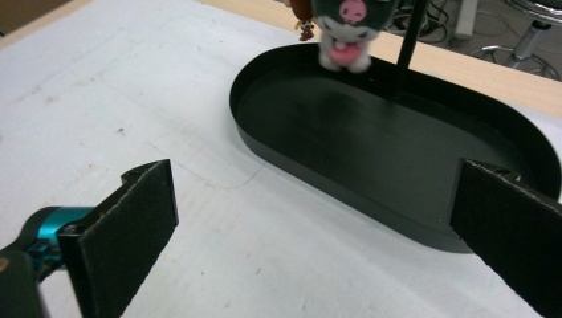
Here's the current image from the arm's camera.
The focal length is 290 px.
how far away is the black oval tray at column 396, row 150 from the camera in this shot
It's roughly 0.276 m from the lens.
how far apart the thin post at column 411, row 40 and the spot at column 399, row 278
They're about 0.199 m apart.
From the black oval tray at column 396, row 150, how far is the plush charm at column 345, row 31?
About 0.123 m, straight-line.
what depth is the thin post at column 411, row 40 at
Around 0.251 m.
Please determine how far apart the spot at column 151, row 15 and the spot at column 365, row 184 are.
That's roughly 0.431 m.
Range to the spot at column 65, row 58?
That's 0.410 m.
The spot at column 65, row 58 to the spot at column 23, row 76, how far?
About 0.057 m, straight-line.
